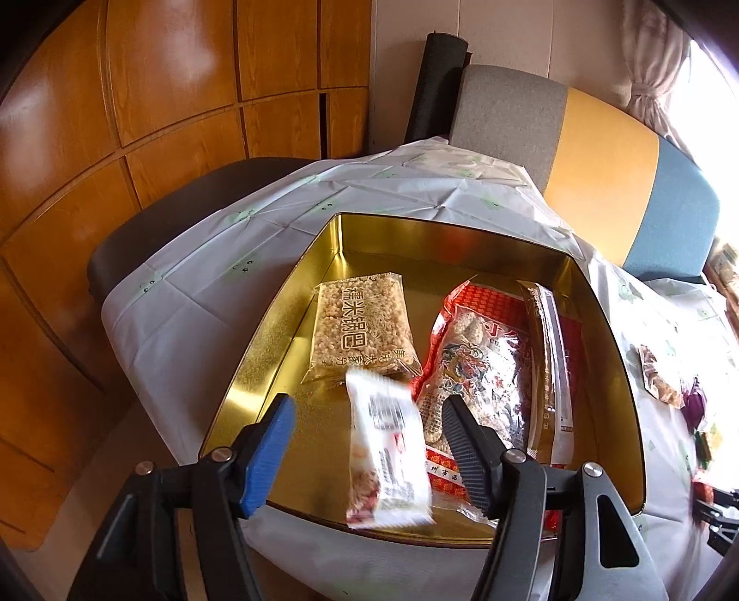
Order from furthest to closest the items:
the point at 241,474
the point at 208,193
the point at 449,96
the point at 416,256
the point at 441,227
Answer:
the point at 449,96 > the point at 208,193 > the point at 416,256 > the point at 441,227 > the point at 241,474

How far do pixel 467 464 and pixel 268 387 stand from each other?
16.4 cm

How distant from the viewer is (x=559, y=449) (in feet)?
0.512

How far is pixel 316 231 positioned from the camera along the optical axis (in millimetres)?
358

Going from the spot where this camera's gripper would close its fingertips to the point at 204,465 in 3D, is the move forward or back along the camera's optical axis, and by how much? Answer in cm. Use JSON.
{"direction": "back", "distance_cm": 6.8}

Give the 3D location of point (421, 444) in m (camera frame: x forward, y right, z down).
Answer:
(0.151, 0.031, 0.070)

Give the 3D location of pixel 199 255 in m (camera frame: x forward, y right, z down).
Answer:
(0.327, -0.226, -0.091)

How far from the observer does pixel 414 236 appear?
29.2 cm

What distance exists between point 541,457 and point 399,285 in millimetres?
185

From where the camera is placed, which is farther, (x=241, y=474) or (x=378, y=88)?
(x=378, y=88)

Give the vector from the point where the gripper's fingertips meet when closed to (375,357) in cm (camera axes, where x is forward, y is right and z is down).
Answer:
(6.0, 0.6, -1.2)

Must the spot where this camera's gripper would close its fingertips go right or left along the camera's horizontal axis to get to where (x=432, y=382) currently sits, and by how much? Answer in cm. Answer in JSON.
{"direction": "right", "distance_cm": 4.5}

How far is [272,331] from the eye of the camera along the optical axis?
20.0 centimetres

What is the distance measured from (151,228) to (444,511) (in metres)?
0.609

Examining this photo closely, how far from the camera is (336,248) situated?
311 millimetres

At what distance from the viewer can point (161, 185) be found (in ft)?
1.722

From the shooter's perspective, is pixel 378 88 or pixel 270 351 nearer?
pixel 270 351

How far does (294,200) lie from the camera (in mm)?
425

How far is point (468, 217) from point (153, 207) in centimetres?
66.6

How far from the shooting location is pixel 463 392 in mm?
183

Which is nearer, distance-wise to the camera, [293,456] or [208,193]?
[293,456]

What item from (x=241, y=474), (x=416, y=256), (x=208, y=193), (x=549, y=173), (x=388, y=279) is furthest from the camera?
(x=549, y=173)

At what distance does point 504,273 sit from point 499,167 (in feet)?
1.792

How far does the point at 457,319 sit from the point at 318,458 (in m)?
0.155

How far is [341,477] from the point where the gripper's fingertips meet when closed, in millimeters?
75

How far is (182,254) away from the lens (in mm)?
332

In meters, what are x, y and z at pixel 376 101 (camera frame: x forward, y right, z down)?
(1.076, 0.043, -1.077)
